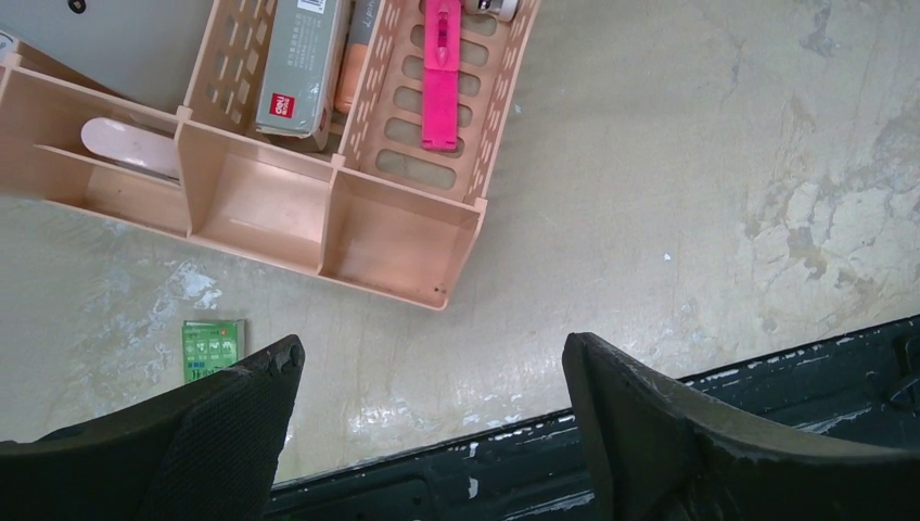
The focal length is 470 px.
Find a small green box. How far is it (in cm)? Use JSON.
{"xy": [212, 337], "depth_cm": 30.1}
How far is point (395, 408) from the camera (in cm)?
33.8
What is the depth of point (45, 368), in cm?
30.3
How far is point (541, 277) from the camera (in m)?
0.354
